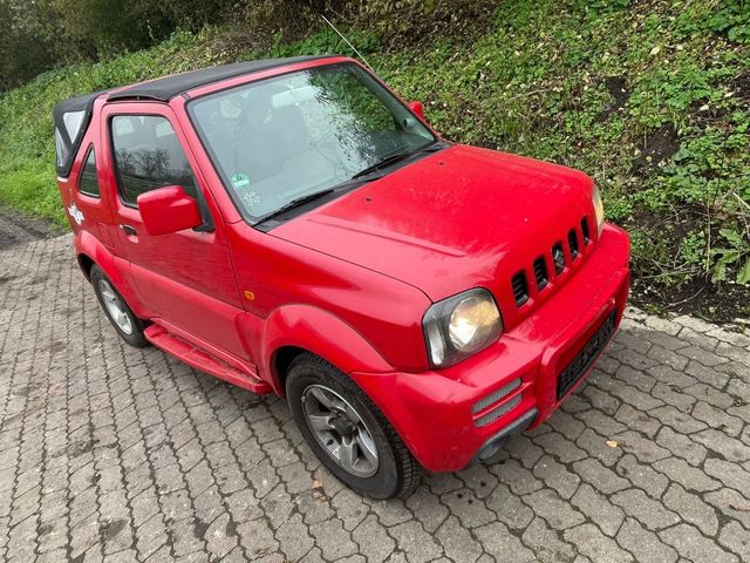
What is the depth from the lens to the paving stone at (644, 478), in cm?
260.0
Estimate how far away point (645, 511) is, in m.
2.439
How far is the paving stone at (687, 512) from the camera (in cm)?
240.6
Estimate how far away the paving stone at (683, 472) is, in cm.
256.4
